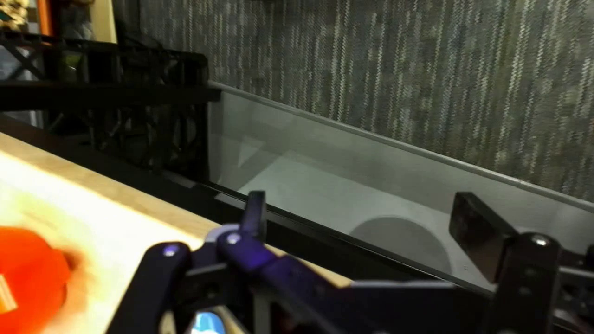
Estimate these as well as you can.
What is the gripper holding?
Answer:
The gripper isn't holding anything between its fingers.
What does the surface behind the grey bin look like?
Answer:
It has a woven-looking texture with fine, broken streaks of dark and light grey.
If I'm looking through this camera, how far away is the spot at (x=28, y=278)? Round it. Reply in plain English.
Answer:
Around 29 cm.
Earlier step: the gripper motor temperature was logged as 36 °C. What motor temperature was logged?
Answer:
The logged motor temperature was 36 °C.
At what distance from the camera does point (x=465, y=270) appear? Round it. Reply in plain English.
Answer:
113 cm.
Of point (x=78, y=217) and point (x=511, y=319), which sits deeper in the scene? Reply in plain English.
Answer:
The more distant is point (x=78, y=217).
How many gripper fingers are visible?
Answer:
Two fingers
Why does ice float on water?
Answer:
Ice floats because it is less dense than liquid water.
